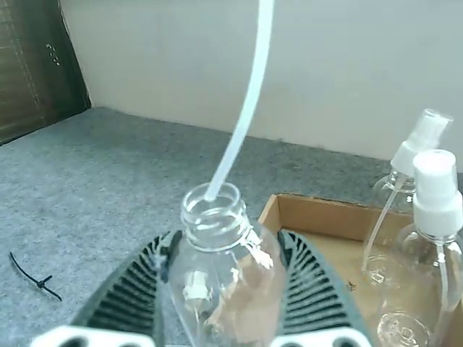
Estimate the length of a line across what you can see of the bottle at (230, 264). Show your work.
Actual size: about 3.8 cm
Edges: (171, 264), (282, 264)
Size in the image = 282 - 171 = 111 px
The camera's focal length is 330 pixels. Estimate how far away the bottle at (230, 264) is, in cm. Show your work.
Distance from the camera = focal length * actual size / size in the image = 330 * 3.8 / 111 = 11.3 cm
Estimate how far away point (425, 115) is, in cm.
20.6
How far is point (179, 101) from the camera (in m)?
0.581
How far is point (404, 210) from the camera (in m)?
0.227
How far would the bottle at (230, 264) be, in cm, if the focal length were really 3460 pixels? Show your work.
Distance from the camera = focal length * actual size / size in the image = 3460 * 3.8 / 111 = 118.5 cm
